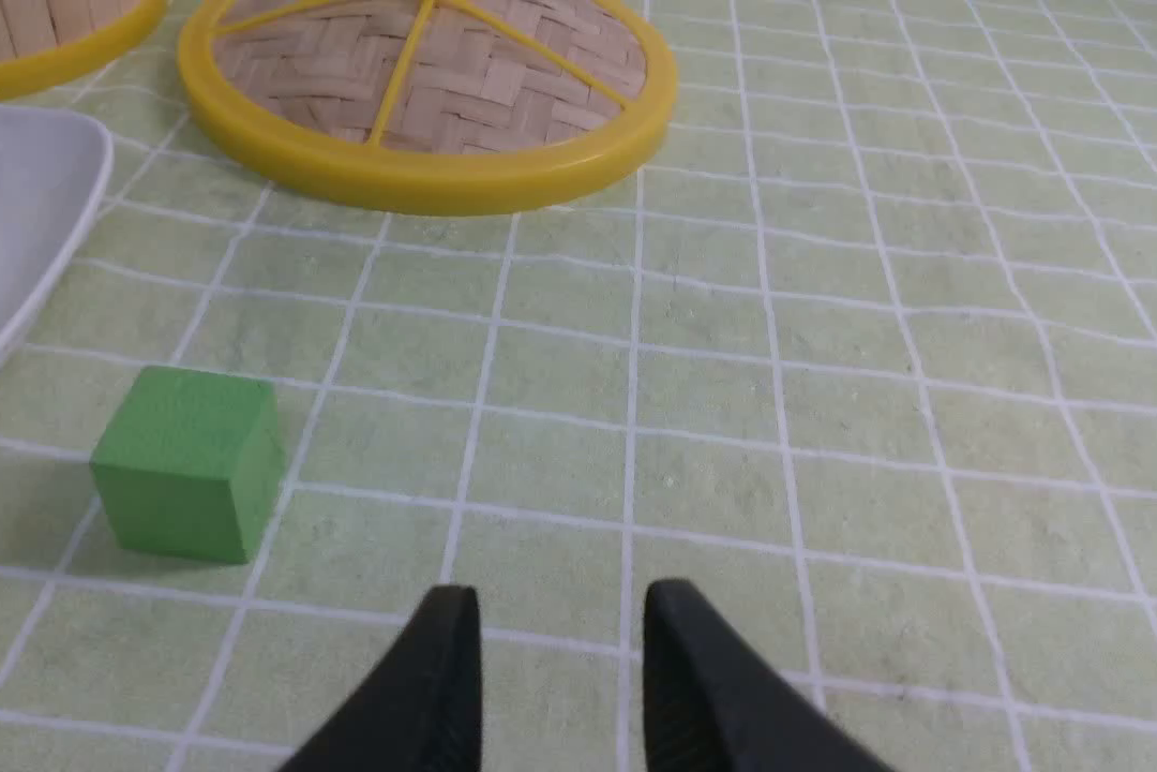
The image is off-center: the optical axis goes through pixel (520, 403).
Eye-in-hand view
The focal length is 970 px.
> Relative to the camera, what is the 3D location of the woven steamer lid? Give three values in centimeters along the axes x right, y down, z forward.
[-3.7, -12.3, 38.9]
